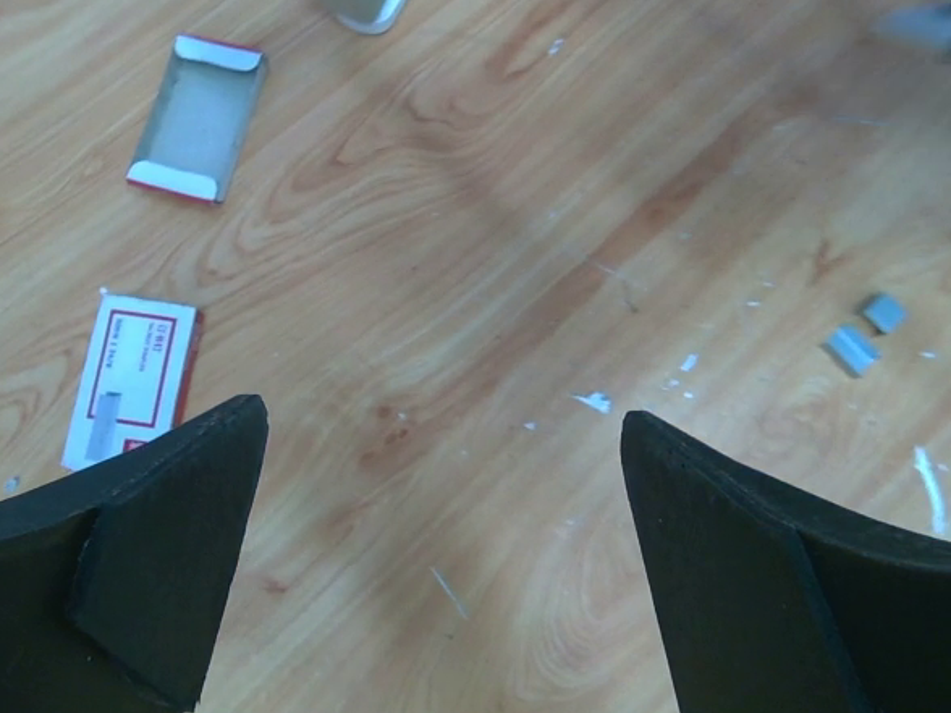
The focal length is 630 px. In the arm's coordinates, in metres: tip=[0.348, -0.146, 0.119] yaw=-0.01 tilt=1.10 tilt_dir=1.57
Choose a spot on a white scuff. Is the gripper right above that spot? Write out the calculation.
White scuff: at (924, 466)
Where the gripper would land: (447, 446)
Error right in the image ≈ 0.192 m
Error up in the image ≈ -0.004 m
Image right, in the arm's axes = (cos(yaw), sin(yaw)) = (cos(-0.01), sin(-0.01)) = (1.000, -0.010)
Image up, in the arm's axes = (-sin(yaw), cos(yaw)) = (0.010, 1.000)
Move = error right × image right + error up × image up = 0.192 × (1.000, -0.010) + (-0.004) × (0.010, 1.000) = (0.192, -0.006) m
New position = tip + move = (0.348, -0.146) + (0.192, -0.006) = (0.540, -0.152) m
Distance to move = √(0.192² + (-0.006)²) = 0.192 m
Lined up (within 0.02 m)? 0.192 ≥ 0.02, so no
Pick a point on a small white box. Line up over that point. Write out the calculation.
Small white box: at (144, 341)
Where the gripper would land: (447, 446)
Error right in the image ≈ -0.117 m
Error up in the image ≈ 0.036 m
Image right, in the arm's axes = (cos(yaw), sin(yaw)) = (cos(-0.01), sin(-0.01)) = (1.000, -0.010)
Image up, in the arm's axes = (-sin(yaw), cos(yaw)) = (0.010, 1.000)
Move = error right × image right + error up × image up = -0.117 × (1.000, -0.010) + 0.036 × (0.010, 1.000) = (-0.117, 0.037) m
New position = tip + move = (0.348, -0.146) + (-0.117, 0.037) = (0.231, -0.109) m
Distance to move = √((-0.117)² + 0.037²) = 0.123 m
Lined up before the move (within 0.02 m)? 0.123 ≥ 0.02, so no
